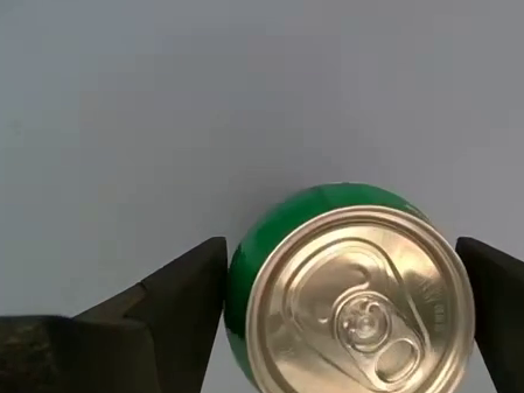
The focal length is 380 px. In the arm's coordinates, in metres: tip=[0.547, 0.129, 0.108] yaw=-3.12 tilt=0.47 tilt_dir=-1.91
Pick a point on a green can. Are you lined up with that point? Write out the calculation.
Green can: pixel (347, 293)
Spot straight below the gripper: (342, 255)
Offset right in the picture ≈ -0.006 m
Offset up in the picture ≈ -0.006 m
Picture right, in the arm's axes = (cos(yaw), sin(yaw)) = (cos(-3.12), sin(-3.12)) = (-1.000, -0.022)
Picture up, in the arm's axes = (-sin(yaw), cos(yaw)) = (0.022, -1.000)
Move = offset right × picture right + offset up × picture up = -0.006 × (-1.000, -0.022) + (-0.006) × (0.022, -1.000) = (0.006, 0.006) m
Target = tip + move = (0.547, 0.129) + (0.006, 0.006) = (0.553, 0.135) m
Distance to move = √(0.006² + 0.006²) = 0.008 m
Lined up (within 0.02 m)? 0.008 < 0.02, so yes
